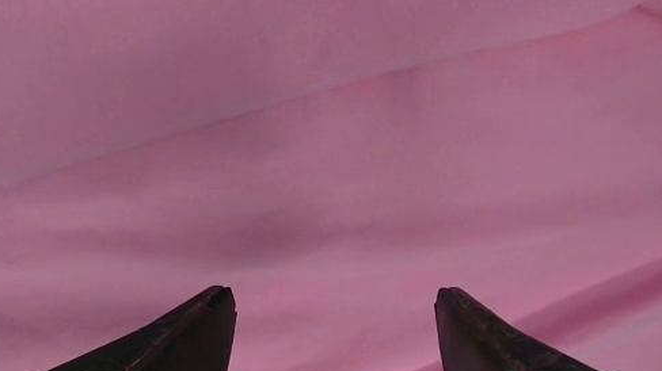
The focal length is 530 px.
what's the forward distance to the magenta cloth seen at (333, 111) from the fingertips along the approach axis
0.068 m
